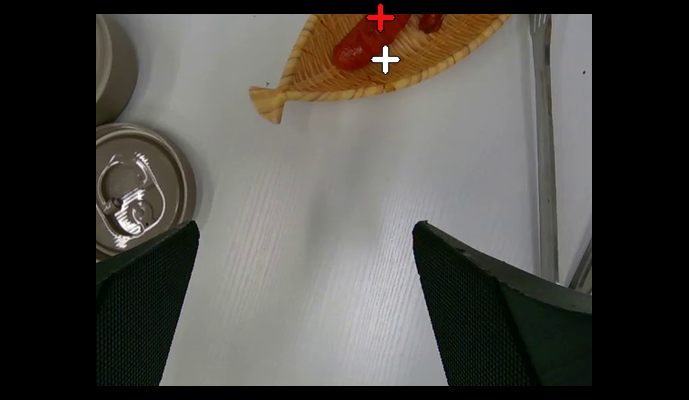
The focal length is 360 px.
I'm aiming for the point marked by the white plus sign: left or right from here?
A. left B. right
B.
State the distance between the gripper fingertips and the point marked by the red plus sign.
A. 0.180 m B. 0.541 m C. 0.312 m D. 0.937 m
A.
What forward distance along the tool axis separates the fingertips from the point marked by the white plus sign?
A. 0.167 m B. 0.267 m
A.
